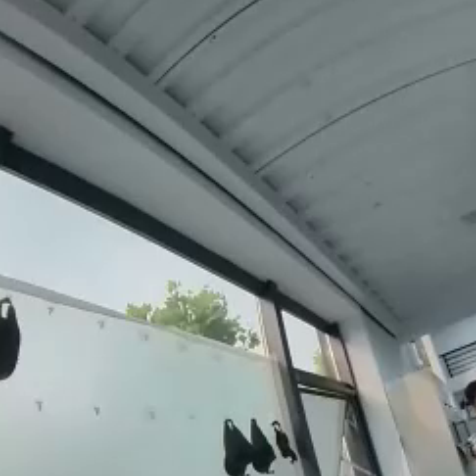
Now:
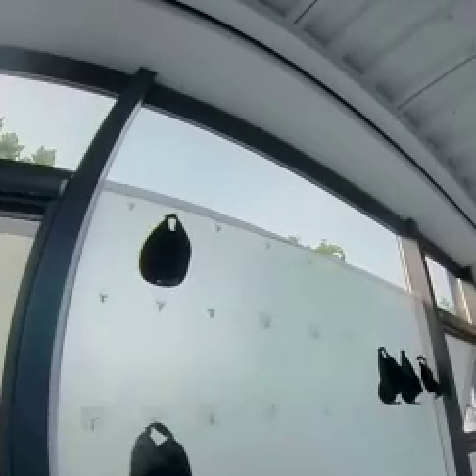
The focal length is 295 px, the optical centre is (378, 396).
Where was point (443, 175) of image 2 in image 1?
[301, 239]
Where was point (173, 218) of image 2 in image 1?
[6, 303]
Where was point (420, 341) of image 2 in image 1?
[275, 406]
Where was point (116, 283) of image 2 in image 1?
out of view
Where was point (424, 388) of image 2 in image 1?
[278, 455]
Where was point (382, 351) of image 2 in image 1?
[229, 423]
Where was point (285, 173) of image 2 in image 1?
[134, 241]
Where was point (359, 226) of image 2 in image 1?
[213, 292]
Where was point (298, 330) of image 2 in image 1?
[133, 413]
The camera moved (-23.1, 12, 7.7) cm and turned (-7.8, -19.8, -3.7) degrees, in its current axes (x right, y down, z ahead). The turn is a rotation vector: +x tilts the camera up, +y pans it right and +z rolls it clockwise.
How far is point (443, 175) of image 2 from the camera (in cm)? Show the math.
In image 1: (301, 239)
Lens distortion: too large to triangulate
Estimated depth ≈ 157.7 cm
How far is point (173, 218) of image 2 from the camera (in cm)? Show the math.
In image 1: (6, 303)
Lens distortion: too large to triangulate
Estimated depth ≈ 74.1 cm
